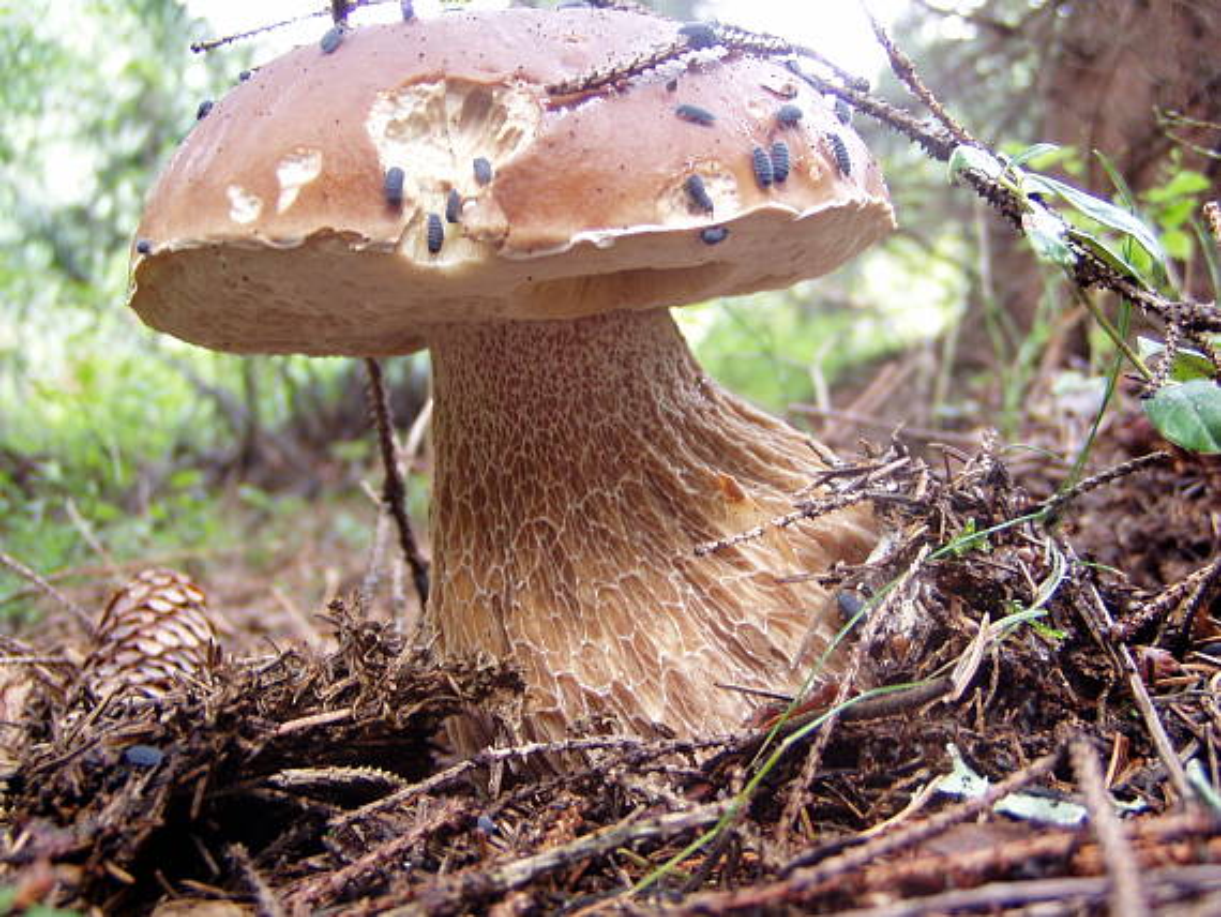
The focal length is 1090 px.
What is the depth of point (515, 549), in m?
0.209
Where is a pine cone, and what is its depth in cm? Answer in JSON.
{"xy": [151, 639], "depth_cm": 23.9}
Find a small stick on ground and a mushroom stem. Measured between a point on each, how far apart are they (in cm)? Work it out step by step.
Small stick on ground: pixel (523, 753), depth ≈ 17.2 cm
Mushroom stem: pixel (617, 523), depth ≈ 20.8 cm
Gap across the image ≈ 3.7 cm
Depth gap = 20.8 − 17.2 = 3.6 cm
Total distance = √(gap across the image² + depth gap²) = √(3.7² + 3.6²) = 5.2 cm
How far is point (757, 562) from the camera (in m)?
0.208
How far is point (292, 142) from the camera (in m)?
0.167
